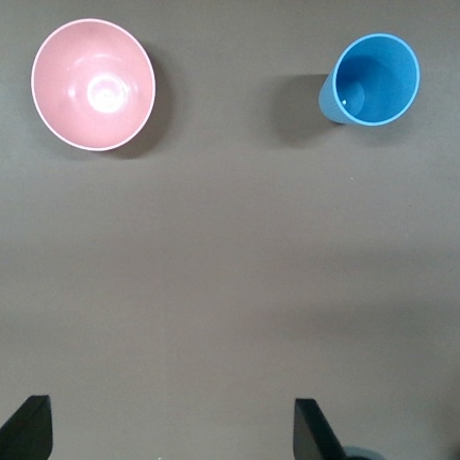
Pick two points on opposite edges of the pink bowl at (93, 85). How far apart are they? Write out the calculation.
True size ≈ 13.6 cm
Edge pixels: (32, 85), (154, 85)
Apparent size = 154 - 32 = 122 px
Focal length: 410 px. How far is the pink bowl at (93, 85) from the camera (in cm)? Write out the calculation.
Distance from the camera = focal length · true size / apparent size = 410 · 13.6 / 122 = 45.7 cm
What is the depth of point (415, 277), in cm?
54.0
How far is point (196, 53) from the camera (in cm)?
48.9
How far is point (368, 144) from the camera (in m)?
0.51
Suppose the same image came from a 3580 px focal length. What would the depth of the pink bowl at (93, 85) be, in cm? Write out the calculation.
Distance from the camera = focal length · true size / apparent size = 3580 · 13.6 / 122 = 399.1 cm
